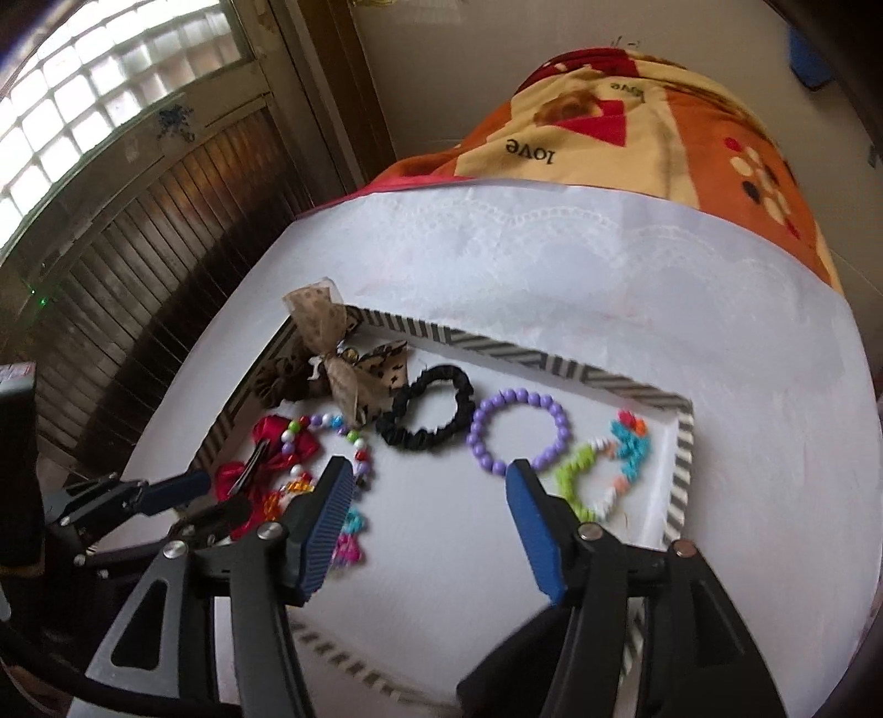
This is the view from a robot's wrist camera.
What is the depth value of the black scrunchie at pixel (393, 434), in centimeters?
The estimated depth of the black scrunchie at pixel (393, 434) from the camera is 22.8 cm.
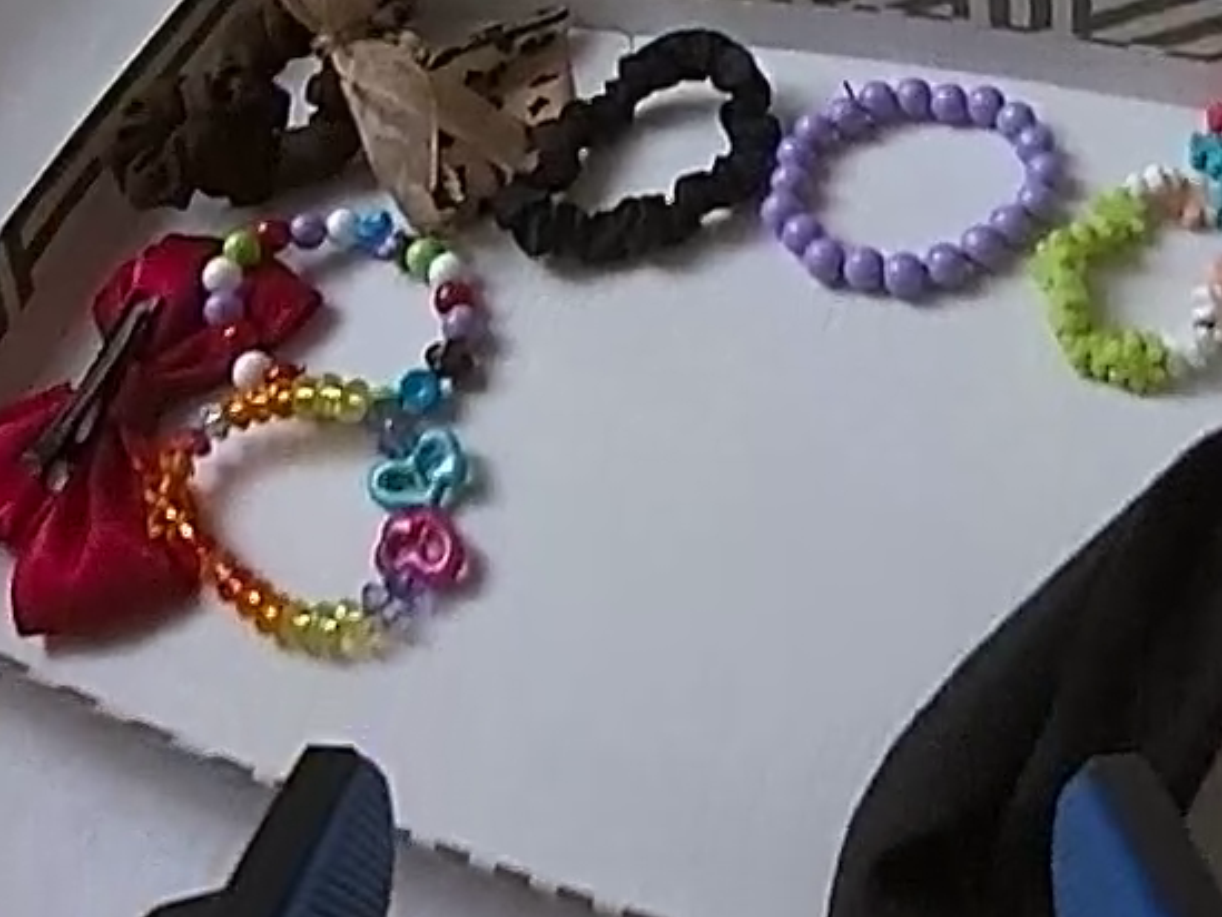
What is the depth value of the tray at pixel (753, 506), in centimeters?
The estimated depth of the tray at pixel (753, 506) from the camera is 27.6 cm.
